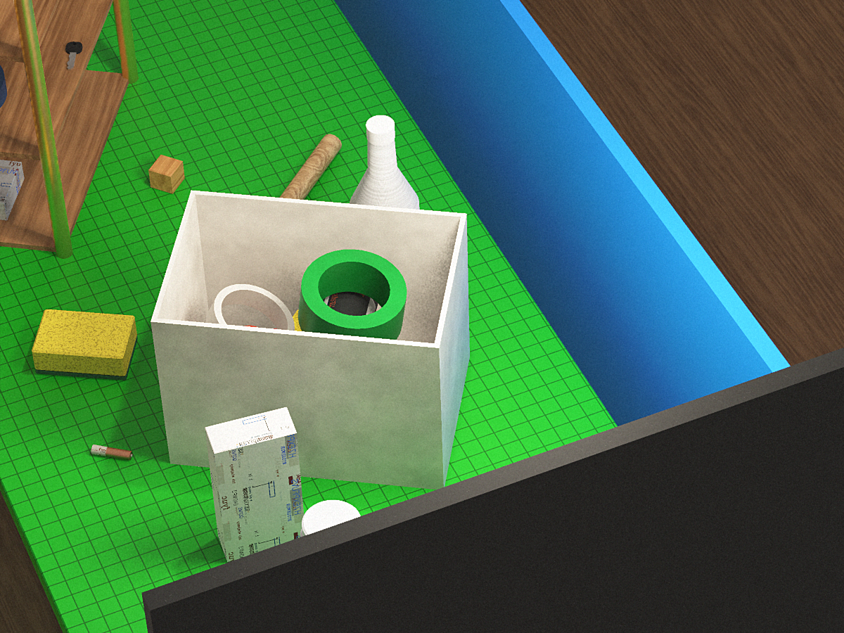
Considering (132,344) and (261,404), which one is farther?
(132,344)

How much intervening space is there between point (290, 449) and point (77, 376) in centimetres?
38.6

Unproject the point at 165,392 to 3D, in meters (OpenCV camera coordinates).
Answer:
(-0.271, 0.080, 2.951)

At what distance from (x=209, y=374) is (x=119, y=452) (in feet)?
0.581

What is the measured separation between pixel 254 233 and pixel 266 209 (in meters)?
0.040

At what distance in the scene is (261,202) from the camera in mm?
3004

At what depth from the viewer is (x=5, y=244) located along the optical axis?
3277 millimetres

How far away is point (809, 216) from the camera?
4.413 meters

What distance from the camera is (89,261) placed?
3.258 metres

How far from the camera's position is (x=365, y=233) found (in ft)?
9.886

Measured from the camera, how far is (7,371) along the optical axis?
3.137 m

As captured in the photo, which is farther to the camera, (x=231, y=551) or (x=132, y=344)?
(x=132, y=344)

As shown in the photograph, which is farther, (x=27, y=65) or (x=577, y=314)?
(x=577, y=314)

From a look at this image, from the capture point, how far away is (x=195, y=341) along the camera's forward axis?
288.8 cm

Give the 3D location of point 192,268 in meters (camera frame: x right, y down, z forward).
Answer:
(-0.249, -0.052, 3.030)

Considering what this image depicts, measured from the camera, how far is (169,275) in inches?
115.11

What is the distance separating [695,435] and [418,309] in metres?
0.779
